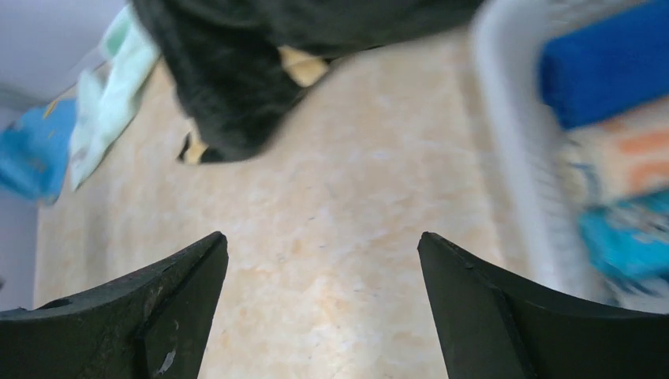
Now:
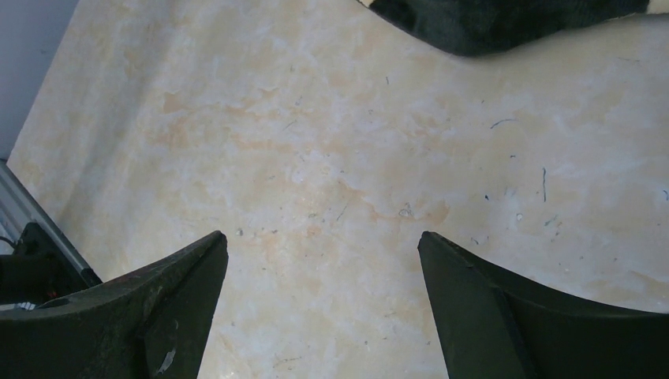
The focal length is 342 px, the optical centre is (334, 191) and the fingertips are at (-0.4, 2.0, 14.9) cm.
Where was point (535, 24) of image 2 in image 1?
[266, 123]
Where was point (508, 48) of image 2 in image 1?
[264, 139]
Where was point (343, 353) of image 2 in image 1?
out of view
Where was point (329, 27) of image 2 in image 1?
[188, 188]
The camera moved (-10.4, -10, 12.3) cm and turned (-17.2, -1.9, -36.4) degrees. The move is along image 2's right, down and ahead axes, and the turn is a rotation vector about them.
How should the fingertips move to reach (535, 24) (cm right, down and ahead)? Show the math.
Same point in image 1: (266, 123)
Lens distortion: small
Without the rotation = (266, 123) rotated by (17.2, 1.9, 36.4) degrees = (364, -15)
Disparity in x = 364 - 535 = -171 px
Pixels from centre = 364 - 334 = 30 px
Depth = (focal length · move right - pixels from centre · move ahead) / disparity = (342 · (-10.4) - 30 · 12.3) / (-171) = (-3556.8 - 369) / (-171) = -3925.8 / (-171) = 23.0 cm
Right of the camera ≈ 13.7 cm
Down from the camera ≈ -11.4 cm
Offset = (right, down, depth) - fingertips = (13.7, -11.4, 23.0) - (-0.4, 2.0, 14.9) = (14.1, -13.4, 8.1) cm
Between the fingers? no
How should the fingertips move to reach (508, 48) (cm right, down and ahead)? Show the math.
Same point in image 1: (264, 139)
Lens distortion: small
Without the rotation = (264, 139) rotated by (17.2, 1.9, 36.4) degrees = (351, 0)
Disparity in x = 351 - 508 = -157 px
Pixels from centre = 351 - 334 = 17 px
Depth = (focal length · move right - pixels from centre · move ahead) / disparity = (342 · (-10.4) - 17 · 12.3) / (-157) = (-3556.8 - 209.1) / (-157) = -3765.9 / (-157) = 24.0 cm
Right of the camera ≈ 12.3 cm
Down from the camera ≈ -10.2 cm
Offset = (right, down, depth) - fingertips = (12.3, -10.2, 24.0) - (-0.4, 2.0, 14.9) = (12.7, -12.2, 9.1) cm
Between the fingers? no
